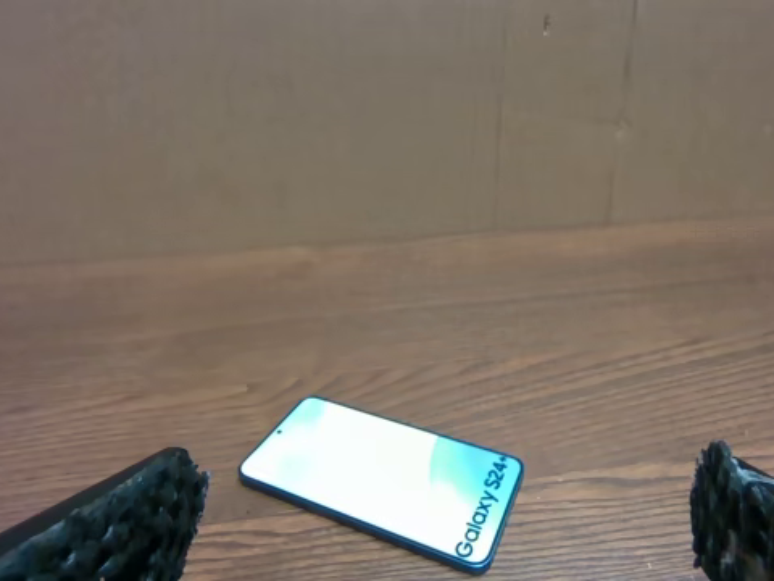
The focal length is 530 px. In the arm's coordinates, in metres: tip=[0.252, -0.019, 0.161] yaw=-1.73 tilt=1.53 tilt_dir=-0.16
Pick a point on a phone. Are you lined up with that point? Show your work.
Phone: at (411, 484)
Where the gripper would land if it went straight down: below the image
Offset right in the image: about -0.022 m
Offset up in the image: about 0.139 m
Image right, in the arm's axes = (cos(yaw), sin(yaw)) = (cos(-1.73), sin(-1.73)) = (-0.159, -0.987)
Image up, in the arm's axes = (-sin(yaw), cos(yaw)) = (0.987, -0.159)
Move = offset right * image right + offset up * image up = -0.022 * (-0.159, -0.987) + 0.139 * (0.987, -0.159) = (0.141, 0.000) m
Target = tip + move = (0.252, -0.019) + (0.141, 0.000) = (0.393, -0.019) m
Length of the move = sqrt(0.141^2 + 0.000^2) = 0.141 m
Lined up (within 0.02 m)? 0.141 >= 0.02, so no
